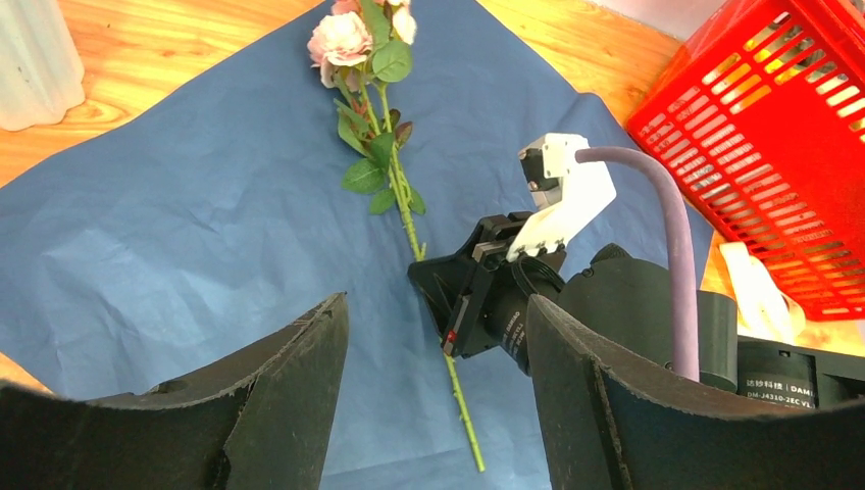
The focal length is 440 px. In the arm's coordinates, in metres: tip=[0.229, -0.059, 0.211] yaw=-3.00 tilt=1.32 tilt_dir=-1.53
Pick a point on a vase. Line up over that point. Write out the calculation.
Vase: at (36, 61)
Where the gripper would land: (326, 373)
Gap right in the image ≈ -0.201 m
Gap up in the image ≈ 0.161 m
Image right, in the arm's axes = (cos(yaw), sin(yaw)) = (cos(-3.00), sin(-3.00)) = (-0.990, -0.141)
Image up, in the arm's axes = (-sin(yaw), cos(yaw)) = (0.141, -0.990)
Move = gap right * image right + gap up * image up = -0.201 * (-0.990, -0.141) + 0.161 * (0.141, -0.990) = (0.222, -0.131) m
New position = tip + move = (0.229, -0.059) + (0.222, -0.131) = (0.451, -0.190) m
Distance to move = sqrt(0.222^2 + (-0.131)^2) = 0.258 m
Lined up to begin with (within 0.02 m)? 0.258 >= 0.02, so no
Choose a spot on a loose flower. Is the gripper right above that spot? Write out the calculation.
Loose flower: at (403, 195)
Where the gripper would land: (326, 373)
Gap right in the image ≈ 0.048 m
Gap up in the image ≈ 0.155 m
Image right, in the arm's axes = (cos(yaw), sin(yaw)) = (cos(-3.00), sin(-3.00)) = (-0.990, -0.141)
Image up, in the arm's axes = (-sin(yaw), cos(yaw)) = (0.141, -0.990)
Move = gap right * image right + gap up * image up = 0.048 * (-0.990, -0.141) + 0.155 * (0.141, -0.990) = (-0.026, -0.160) m
New position = tip + move = (0.229, -0.059) + (-0.026, -0.160) = (0.203, -0.219) m
Distance to move = sqrt((-0.026)^2 + (-0.160)^2) = 0.162 m
Lined up (within 0.02 m)? 0.162 >= 0.02, so no
